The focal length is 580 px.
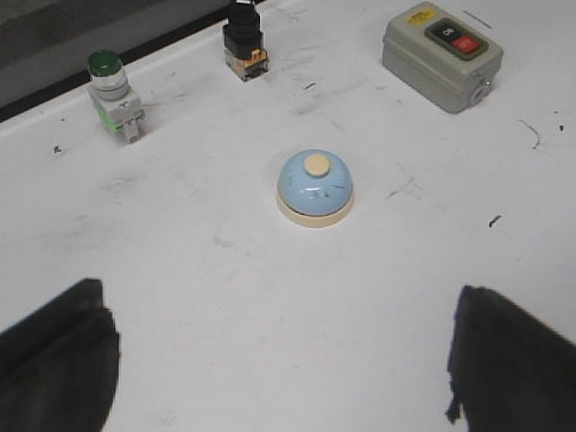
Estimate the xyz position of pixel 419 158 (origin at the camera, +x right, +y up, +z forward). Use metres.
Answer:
(0.114, 0.050, 0.501)

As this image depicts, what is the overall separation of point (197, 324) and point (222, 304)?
0.022m

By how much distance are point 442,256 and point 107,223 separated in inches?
10.27

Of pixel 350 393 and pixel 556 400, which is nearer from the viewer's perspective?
pixel 556 400

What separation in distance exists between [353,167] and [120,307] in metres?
0.218

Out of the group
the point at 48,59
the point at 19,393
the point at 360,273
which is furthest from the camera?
the point at 48,59

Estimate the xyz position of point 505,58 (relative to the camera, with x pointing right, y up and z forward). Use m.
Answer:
(0.216, 0.157, 0.576)

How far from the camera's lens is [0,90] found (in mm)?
506

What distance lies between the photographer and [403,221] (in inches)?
18.30

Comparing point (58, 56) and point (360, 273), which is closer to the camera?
point (360, 273)

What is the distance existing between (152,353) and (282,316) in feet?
0.300

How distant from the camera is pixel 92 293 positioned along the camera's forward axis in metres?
0.100

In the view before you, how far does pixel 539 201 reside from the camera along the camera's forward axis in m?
0.477

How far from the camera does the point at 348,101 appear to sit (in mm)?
540

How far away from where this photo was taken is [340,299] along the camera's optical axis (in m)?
0.425

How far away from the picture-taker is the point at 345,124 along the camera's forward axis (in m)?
0.524

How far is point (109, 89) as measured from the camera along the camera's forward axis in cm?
45.5

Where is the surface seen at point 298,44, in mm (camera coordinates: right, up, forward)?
(11, 174, 584)

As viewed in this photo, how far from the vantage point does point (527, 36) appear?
596mm

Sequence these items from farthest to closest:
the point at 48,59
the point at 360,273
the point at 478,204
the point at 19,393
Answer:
the point at 48,59 > the point at 478,204 > the point at 360,273 > the point at 19,393

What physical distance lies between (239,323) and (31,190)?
0.208m

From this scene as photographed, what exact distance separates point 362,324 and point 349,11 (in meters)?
0.358
